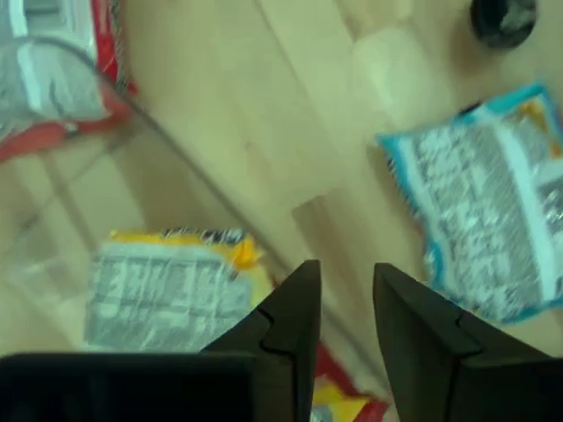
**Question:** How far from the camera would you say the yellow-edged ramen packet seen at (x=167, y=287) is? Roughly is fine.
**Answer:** I'd say 18 cm.

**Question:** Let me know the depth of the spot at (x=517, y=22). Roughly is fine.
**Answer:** It's 22 cm away.

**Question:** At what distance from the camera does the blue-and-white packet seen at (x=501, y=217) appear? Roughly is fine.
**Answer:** Somewhere near 21 cm.

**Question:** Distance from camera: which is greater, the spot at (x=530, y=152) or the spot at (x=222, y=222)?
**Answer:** The spot at (x=222, y=222) is the farther one.

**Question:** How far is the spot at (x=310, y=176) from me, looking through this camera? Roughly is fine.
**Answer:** 26 cm from the camera.

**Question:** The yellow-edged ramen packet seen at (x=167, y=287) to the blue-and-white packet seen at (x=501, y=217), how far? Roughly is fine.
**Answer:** 18 cm

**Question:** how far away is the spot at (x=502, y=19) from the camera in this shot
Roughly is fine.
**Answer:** The depth is 21 cm.

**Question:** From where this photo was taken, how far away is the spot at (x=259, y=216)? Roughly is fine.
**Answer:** Approximately 26 cm.

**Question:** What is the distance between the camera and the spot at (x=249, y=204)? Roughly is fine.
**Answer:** Somewhere near 26 cm.

